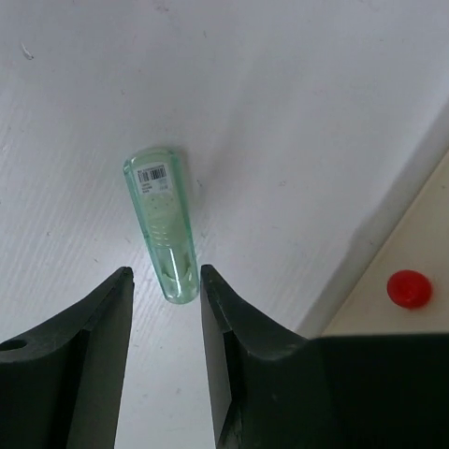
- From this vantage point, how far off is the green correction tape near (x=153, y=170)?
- 18.5 centimeters, roughly.
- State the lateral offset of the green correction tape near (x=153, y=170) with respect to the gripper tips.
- Should be 0.7 centimeters left.
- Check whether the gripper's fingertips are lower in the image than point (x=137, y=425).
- No.
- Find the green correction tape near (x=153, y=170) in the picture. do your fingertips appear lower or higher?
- In the picture, the fingertips appear lower than the green correction tape near (x=153, y=170).
